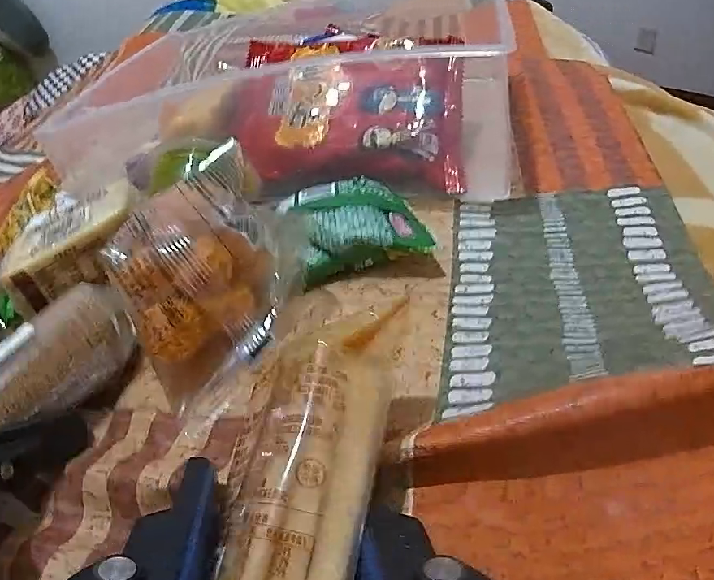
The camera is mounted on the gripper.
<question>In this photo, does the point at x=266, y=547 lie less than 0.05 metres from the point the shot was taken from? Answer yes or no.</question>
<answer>no</answer>
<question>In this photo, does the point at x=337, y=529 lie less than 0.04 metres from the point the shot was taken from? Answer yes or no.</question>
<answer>no</answer>
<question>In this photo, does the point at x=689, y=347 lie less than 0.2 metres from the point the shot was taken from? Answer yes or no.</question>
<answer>yes</answer>
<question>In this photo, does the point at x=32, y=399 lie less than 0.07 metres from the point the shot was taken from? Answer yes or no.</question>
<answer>no</answer>
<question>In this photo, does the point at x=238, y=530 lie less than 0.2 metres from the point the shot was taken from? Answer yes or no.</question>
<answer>yes</answer>
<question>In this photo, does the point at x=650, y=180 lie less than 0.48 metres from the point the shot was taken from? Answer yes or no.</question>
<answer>yes</answer>
